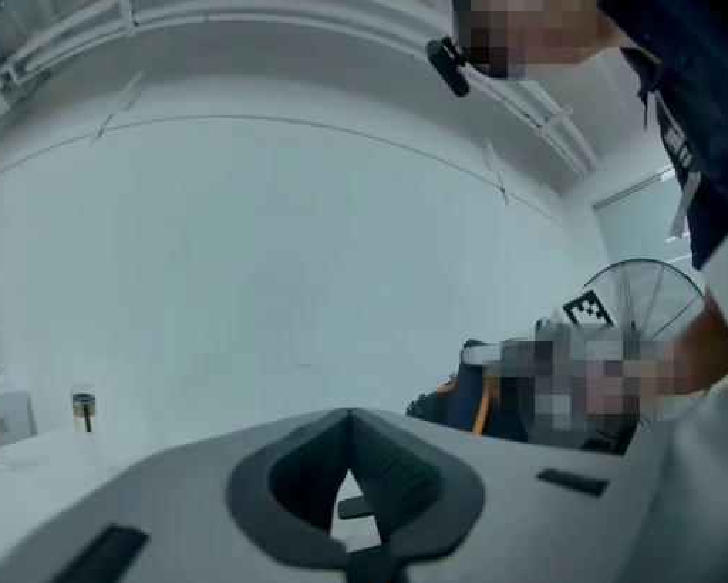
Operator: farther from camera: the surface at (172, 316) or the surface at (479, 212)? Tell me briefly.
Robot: The surface at (479, 212) is deeper.
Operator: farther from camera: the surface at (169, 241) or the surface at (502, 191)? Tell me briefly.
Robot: The surface at (502, 191) is deeper.
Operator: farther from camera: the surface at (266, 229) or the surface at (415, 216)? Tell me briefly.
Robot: The surface at (415, 216) is deeper.
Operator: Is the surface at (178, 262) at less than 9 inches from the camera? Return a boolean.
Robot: false
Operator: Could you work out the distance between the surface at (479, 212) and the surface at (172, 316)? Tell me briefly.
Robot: Approximately 59.7 inches.
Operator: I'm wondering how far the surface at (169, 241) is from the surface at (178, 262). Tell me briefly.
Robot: ~3.7 inches
